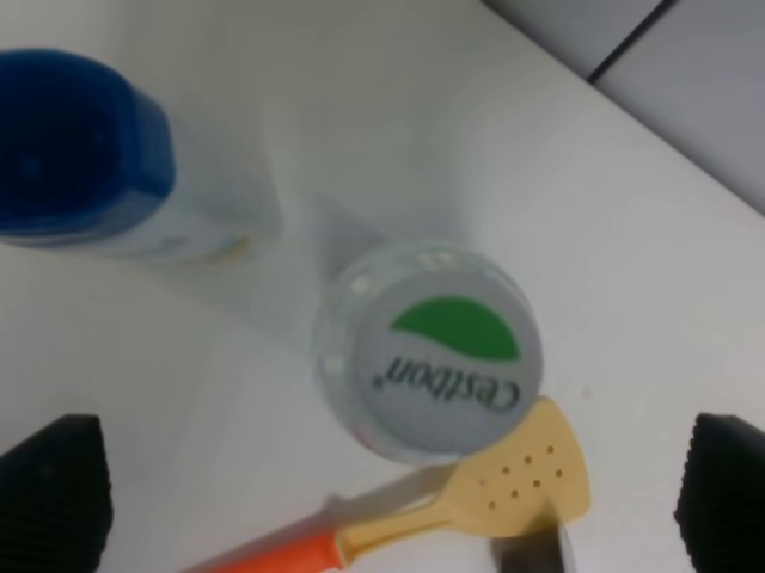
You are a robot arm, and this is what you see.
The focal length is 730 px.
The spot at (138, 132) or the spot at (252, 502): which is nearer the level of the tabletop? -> spot at (252, 502)
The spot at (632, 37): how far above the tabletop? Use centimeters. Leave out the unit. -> 2.3
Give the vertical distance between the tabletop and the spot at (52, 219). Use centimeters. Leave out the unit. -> 16.2
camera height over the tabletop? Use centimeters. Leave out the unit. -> 28.9
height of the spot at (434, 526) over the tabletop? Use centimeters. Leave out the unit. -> 1.5
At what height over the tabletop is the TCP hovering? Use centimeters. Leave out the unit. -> 17.0
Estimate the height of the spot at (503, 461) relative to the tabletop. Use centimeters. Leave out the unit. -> 1.6
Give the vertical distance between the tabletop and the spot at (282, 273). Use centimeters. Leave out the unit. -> 0.0
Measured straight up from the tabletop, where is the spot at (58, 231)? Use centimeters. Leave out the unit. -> 15.9
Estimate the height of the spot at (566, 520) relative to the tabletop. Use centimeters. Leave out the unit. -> 1.5
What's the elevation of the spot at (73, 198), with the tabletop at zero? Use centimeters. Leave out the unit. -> 16.2
